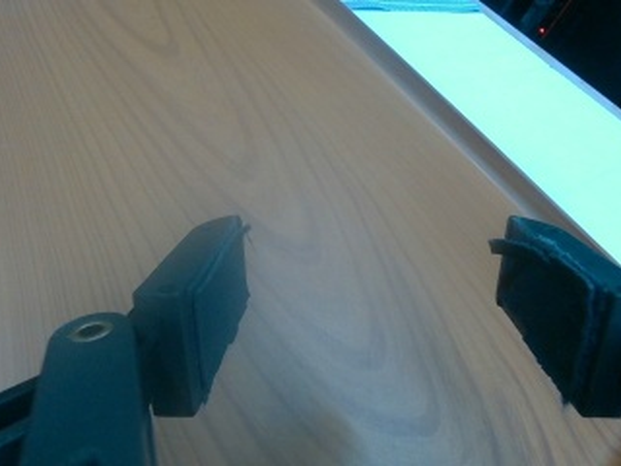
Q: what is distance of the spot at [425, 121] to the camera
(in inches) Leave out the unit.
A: 10.0
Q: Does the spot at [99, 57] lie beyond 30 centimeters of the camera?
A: No
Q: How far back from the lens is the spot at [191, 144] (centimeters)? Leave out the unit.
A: 18.5
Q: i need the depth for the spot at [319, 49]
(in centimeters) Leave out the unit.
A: 27.0
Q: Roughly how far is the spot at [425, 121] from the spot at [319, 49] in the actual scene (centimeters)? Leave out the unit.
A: 8.3
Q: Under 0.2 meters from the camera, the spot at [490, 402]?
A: Yes
